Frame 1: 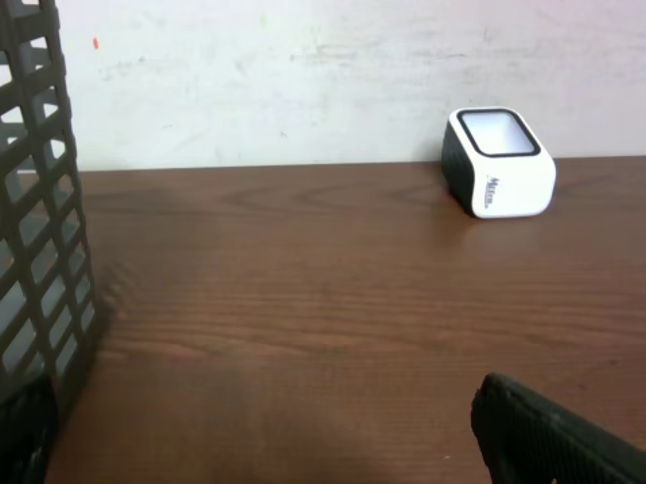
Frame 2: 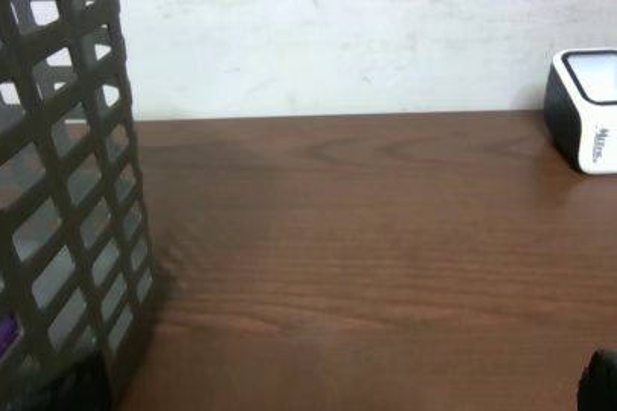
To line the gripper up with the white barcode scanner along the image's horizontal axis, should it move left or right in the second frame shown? Right.
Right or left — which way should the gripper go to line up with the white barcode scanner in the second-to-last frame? Right.
